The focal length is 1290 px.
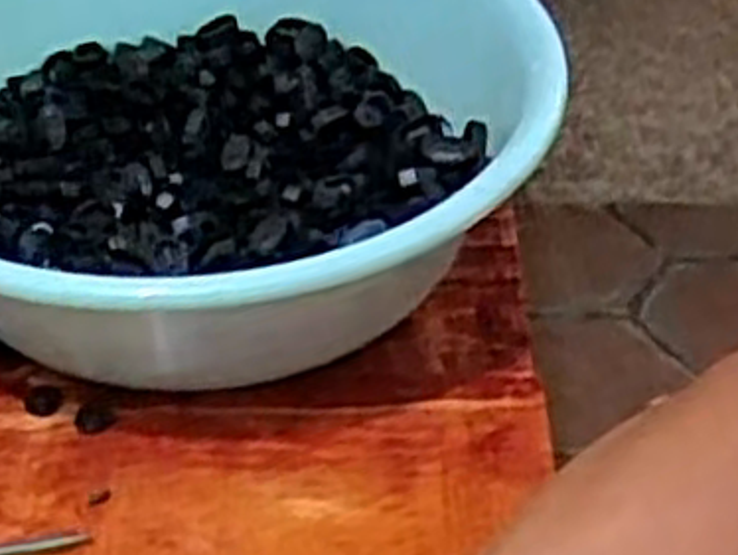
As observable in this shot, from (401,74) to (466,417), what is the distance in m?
0.195

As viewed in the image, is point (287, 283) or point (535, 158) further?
point (535, 158)

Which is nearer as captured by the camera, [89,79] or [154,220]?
[154,220]

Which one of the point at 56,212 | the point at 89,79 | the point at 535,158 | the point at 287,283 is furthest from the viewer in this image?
the point at 89,79

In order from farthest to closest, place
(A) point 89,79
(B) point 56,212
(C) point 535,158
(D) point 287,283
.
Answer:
(A) point 89,79, (B) point 56,212, (C) point 535,158, (D) point 287,283

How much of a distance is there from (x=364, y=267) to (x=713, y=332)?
1.126m

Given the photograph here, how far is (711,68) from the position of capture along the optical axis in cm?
195.5

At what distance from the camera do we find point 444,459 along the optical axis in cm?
50.1

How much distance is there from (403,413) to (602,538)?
146 mm

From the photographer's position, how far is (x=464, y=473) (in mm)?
494

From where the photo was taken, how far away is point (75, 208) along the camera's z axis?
563 millimetres

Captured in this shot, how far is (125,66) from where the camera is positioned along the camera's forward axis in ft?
2.119

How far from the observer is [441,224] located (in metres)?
0.465

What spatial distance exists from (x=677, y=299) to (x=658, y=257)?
0.084 m

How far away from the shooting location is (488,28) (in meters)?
0.593

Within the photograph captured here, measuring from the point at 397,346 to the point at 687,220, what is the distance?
1182 millimetres

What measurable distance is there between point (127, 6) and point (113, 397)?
22.8 cm

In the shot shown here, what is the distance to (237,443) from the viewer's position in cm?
50.4

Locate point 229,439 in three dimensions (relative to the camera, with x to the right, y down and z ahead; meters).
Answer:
(-0.055, 0.064, 0.505)

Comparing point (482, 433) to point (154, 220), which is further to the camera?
point (154, 220)

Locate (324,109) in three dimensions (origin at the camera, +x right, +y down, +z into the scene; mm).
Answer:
(-22, -78, 617)

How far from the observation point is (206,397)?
20.28 inches

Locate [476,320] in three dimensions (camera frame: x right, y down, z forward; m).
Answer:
(0.046, 0.019, 0.564)
